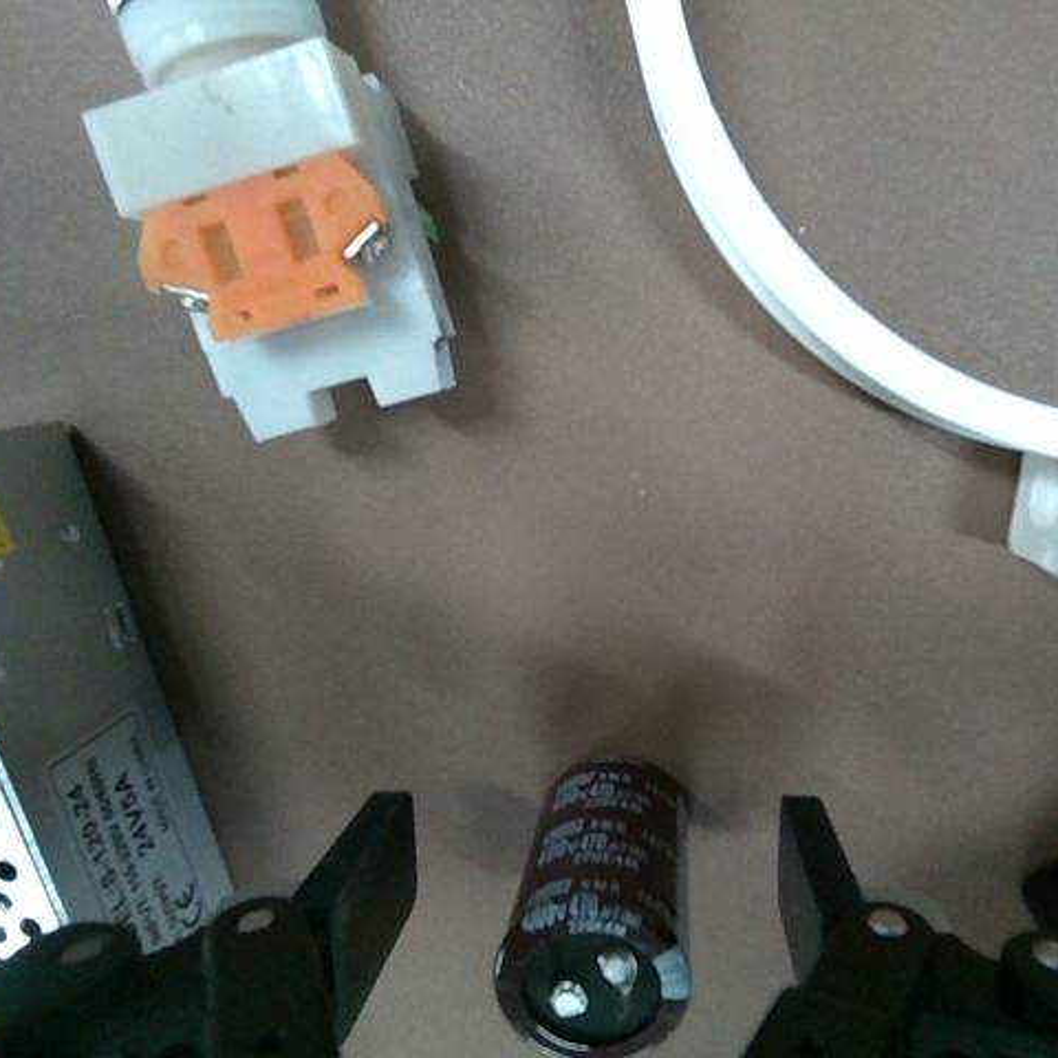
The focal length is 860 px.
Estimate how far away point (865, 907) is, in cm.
11.7
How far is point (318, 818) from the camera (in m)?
0.170
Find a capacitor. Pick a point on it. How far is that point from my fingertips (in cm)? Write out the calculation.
Where the fingertips would meet: at (594, 861), depth ≈ 16.4 cm
Capacitor: at (598, 902), depth ≈ 12.3 cm
Ahead = object depth − fingertip depth = 12.3 − 16.4 = -4.1 cm
Right of the fingertips ≈ 0.3 cm
Down from the fingertips ≈ -1.0 cm
Distance = √(ahead² + right² + down²) = √((-4.1)² + 0.3² + (-1.0)²) = 4.2 cm
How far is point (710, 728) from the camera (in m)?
0.163
